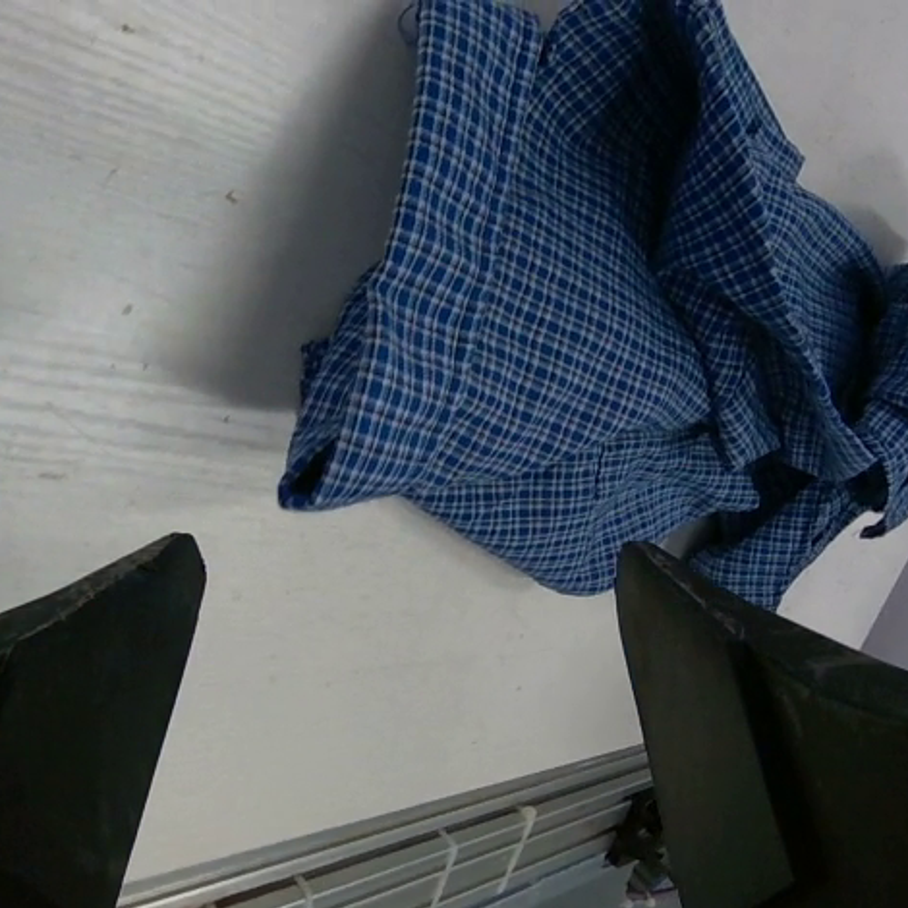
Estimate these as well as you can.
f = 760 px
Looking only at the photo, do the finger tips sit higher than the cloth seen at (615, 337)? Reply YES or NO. NO
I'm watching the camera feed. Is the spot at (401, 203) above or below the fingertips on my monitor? above
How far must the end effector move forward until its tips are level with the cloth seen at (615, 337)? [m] about 0.122 m
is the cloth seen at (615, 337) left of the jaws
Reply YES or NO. NO
